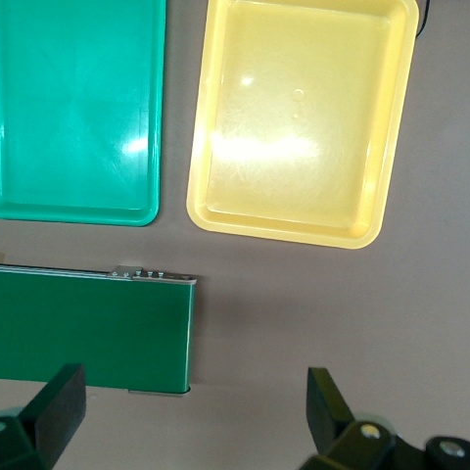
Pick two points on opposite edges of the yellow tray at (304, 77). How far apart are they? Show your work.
Physical span: about 26.3 cm
Edges: (198, 103), (399, 126)
Span in the image = sqrt((399 - 198)^2 + (126 - 103)^2) = 202 px
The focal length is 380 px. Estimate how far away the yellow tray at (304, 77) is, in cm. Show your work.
Depth = focal length * physical span / span in the image = 380 * 26.3 / 202 = 49.5 cm
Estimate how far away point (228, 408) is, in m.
0.581
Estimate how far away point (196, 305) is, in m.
0.559
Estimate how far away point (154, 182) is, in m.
0.522
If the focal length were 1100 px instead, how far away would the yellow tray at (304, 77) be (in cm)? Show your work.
Depth = focal length * physical span / span in the image = 1100 * 26.3 / 202 = 143.2 cm
